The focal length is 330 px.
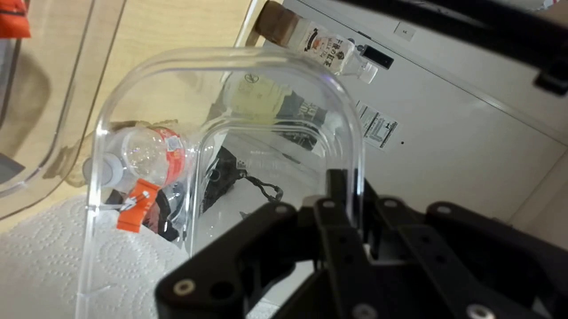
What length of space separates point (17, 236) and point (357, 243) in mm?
278

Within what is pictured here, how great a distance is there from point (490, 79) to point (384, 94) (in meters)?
0.664

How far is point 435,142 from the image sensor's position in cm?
234.0

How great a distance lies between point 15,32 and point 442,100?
241.9cm

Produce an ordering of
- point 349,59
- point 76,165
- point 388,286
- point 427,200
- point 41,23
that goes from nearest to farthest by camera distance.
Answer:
1. point 388,286
2. point 41,23
3. point 76,165
4. point 349,59
5. point 427,200

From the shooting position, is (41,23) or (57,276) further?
(57,276)

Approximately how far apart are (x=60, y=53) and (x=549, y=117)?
2.669 metres

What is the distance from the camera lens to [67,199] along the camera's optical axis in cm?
29.6

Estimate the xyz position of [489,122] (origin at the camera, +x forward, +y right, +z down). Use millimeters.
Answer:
(2208, 1378, -252)

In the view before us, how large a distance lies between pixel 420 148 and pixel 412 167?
155mm

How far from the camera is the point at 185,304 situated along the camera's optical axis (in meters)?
0.078

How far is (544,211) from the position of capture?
2224mm

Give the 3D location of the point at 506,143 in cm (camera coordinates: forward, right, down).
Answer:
(222.7, 150.2, -11.2)

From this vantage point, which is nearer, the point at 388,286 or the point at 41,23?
the point at 388,286

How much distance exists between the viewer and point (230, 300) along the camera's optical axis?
0.264 feet

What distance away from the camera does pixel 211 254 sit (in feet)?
0.313

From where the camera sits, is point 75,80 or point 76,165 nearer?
point 75,80

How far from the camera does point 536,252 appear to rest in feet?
0.312

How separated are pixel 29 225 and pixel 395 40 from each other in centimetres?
225.5

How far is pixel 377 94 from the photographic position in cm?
232.9

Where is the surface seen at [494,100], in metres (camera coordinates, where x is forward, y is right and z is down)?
(2.155, 1.377, -0.396)

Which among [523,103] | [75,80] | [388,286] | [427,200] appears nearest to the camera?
[388,286]

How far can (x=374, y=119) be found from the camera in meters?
2.396
